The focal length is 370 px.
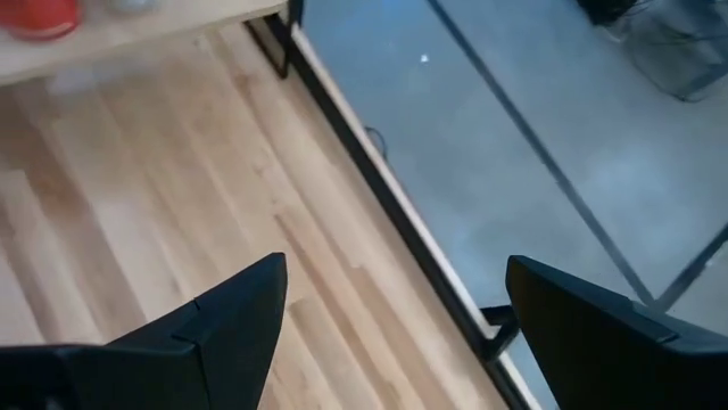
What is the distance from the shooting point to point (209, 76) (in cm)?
52.6

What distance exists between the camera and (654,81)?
2.292 m

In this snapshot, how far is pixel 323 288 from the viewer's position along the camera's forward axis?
0.474m

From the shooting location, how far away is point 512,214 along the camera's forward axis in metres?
1.665

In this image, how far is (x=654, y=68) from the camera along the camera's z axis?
2.338 m

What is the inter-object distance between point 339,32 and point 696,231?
2152 mm

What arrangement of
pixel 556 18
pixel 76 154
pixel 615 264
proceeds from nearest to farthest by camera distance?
1. pixel 76 154
2. pixel 615 264
3. pixel 556 18

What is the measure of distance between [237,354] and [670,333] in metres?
0.079

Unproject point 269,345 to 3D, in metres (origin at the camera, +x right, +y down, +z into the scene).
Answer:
(-0.025, 0.034, 0.090)

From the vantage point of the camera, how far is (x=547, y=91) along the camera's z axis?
6.608 feet

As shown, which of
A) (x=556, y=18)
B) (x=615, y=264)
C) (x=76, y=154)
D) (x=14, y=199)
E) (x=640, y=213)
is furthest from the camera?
(x=556, y=18)

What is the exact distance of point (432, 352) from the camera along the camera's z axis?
0.486 metres

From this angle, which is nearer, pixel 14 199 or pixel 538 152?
pixel 14 199

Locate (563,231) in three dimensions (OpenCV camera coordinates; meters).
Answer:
(0.899, 0.123, 1.718)

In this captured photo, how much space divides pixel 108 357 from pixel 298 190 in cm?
47.4

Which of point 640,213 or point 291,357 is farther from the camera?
point 640,213

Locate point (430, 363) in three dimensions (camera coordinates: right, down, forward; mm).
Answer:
(78, 207, 481)

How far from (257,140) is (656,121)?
2.553 meters

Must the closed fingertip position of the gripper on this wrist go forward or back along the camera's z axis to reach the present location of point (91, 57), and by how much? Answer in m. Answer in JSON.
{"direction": "forward", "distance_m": 0.234}

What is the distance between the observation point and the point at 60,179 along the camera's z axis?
42.8 centimetres

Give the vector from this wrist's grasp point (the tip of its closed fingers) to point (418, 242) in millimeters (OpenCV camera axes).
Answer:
(56, 33, 413)

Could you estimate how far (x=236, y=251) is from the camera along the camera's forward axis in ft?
1.504

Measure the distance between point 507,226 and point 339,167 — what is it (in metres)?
1.291

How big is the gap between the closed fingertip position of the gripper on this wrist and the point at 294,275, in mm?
383

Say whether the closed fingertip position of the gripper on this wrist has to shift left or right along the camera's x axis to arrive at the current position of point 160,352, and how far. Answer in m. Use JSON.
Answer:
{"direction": "left", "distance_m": 0.041}

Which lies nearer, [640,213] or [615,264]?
[615,264]

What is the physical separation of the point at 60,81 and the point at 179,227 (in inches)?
9.64
